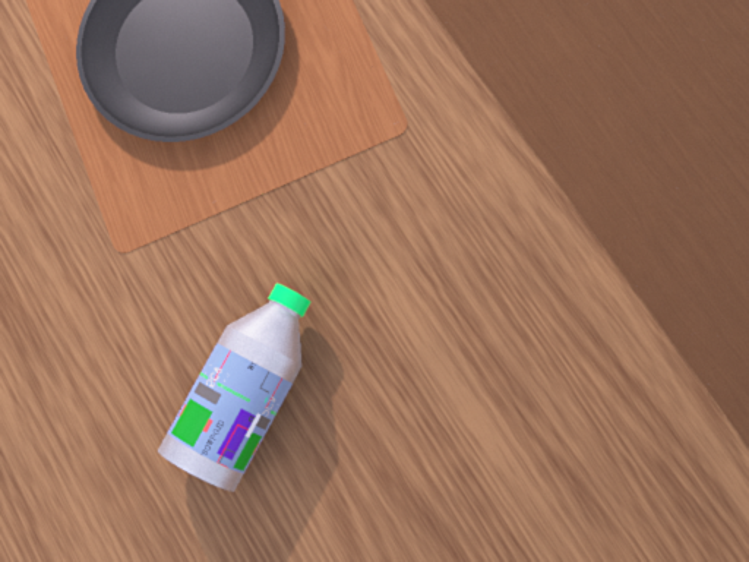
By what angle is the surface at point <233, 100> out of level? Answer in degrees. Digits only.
22
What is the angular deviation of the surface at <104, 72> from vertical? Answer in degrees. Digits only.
67
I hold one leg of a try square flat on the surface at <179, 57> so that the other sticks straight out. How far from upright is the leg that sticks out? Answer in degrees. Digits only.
0
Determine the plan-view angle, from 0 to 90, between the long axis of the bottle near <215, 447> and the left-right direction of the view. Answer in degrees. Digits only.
62
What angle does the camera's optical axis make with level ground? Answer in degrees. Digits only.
76
